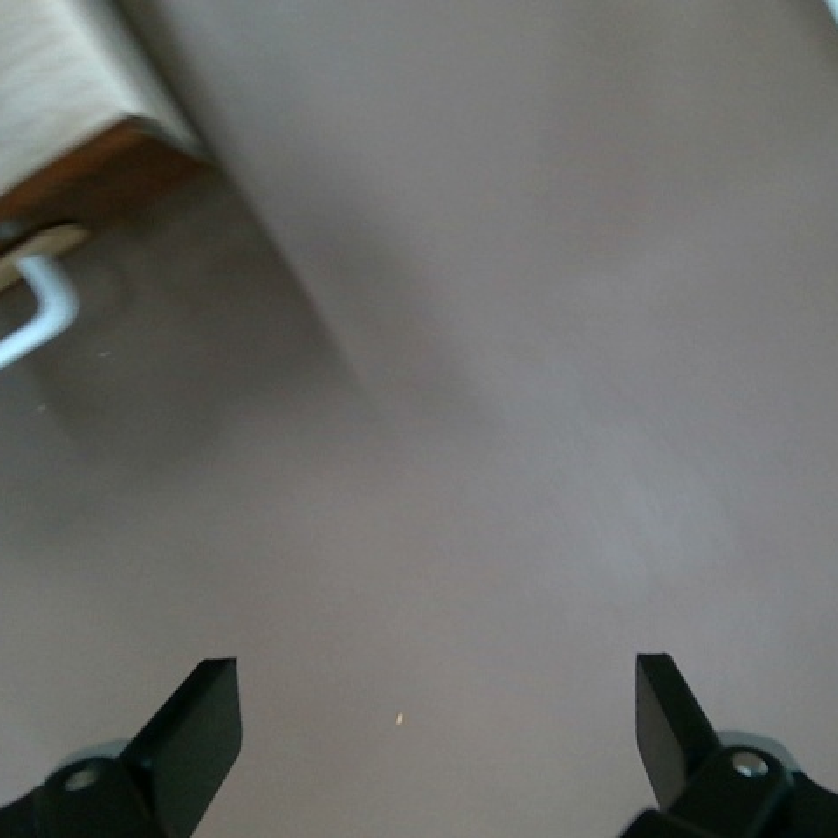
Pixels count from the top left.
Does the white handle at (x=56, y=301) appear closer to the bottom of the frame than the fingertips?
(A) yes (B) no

(B) no

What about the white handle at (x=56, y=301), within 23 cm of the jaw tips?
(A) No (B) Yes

(A) No

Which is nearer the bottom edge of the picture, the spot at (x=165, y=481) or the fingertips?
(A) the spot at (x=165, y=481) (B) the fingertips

(B) the fingertips

